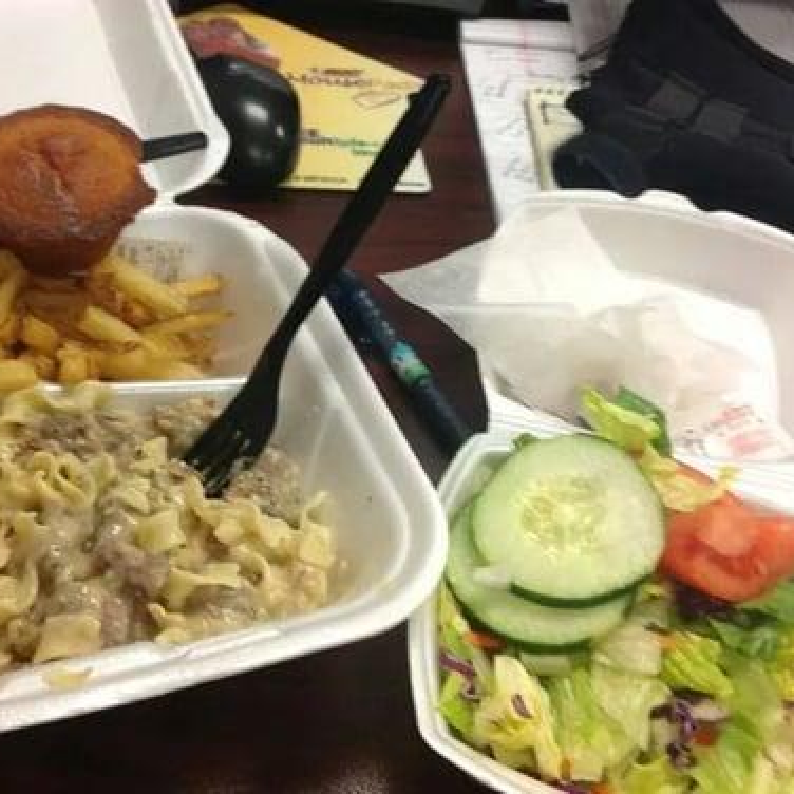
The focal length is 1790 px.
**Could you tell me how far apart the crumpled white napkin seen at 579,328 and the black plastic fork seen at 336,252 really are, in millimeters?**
114

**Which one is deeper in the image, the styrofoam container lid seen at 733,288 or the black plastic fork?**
styrofoam container lid

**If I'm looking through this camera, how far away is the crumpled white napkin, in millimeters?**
608

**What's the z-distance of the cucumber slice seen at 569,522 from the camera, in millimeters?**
526

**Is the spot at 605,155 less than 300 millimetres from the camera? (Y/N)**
N

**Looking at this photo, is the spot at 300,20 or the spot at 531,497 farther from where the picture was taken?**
spot at 300,20

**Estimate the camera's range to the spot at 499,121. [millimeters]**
752

